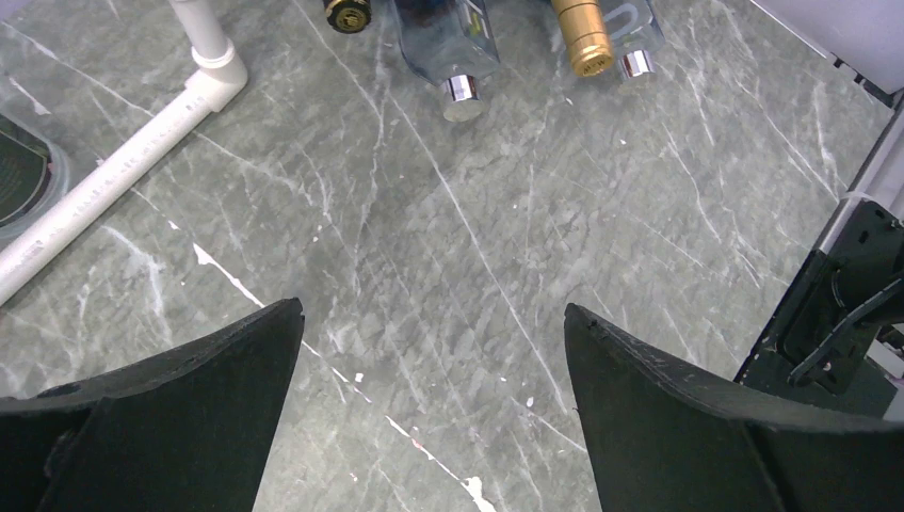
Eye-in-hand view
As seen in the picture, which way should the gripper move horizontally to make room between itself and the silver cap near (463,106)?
Left
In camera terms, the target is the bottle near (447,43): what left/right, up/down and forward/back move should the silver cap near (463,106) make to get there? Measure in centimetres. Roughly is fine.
Left by 1 centimetre, up by 4 centimetres, back by 2 centimetres
